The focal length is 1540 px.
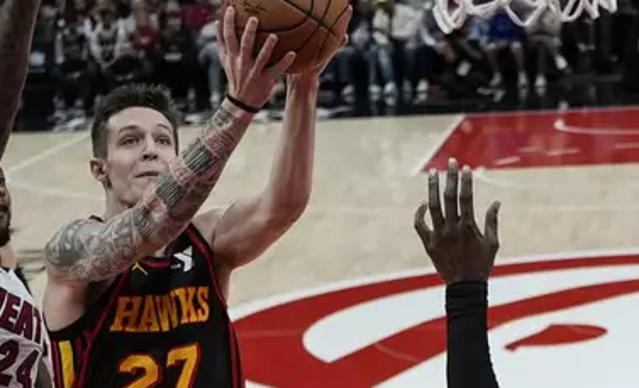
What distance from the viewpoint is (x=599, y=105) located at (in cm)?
1713

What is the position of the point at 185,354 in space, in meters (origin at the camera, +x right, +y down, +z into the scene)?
(-0.31, 0.38, 3.62)

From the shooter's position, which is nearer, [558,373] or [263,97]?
[263,97]

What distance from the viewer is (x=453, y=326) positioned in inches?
101

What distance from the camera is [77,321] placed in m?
3.58

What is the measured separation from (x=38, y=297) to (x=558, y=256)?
134 inches

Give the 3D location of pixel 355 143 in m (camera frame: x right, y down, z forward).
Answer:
(0.36, -0.52, 15.79)

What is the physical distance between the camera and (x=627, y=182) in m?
12.7

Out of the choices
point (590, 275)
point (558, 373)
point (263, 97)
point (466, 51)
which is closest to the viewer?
point (263, 97)

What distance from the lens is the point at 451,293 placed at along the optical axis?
2.58m

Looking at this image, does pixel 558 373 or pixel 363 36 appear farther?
pixel 363 36

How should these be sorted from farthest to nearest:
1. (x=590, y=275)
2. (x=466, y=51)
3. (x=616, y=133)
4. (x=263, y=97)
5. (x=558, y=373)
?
1. (x=466, y=51)
2. (x=616, y=133)
3. (x=590, y=275)
4. (x=558, y=373)
5. (x=263, y=97)

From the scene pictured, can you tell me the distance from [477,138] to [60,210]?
4627mm

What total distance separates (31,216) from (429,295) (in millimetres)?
4742

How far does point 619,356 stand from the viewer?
7.97m

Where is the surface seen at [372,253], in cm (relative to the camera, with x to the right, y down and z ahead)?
(37, 41, 1071)

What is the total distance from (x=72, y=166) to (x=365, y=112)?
402 cm

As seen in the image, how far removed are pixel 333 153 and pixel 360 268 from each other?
196 inches

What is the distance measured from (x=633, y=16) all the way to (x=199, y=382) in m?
16.0

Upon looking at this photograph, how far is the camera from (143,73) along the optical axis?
19.5 meters

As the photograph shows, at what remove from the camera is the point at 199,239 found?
3.75 meters

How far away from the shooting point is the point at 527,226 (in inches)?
443

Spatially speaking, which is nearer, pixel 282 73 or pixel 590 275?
pixel 282 73
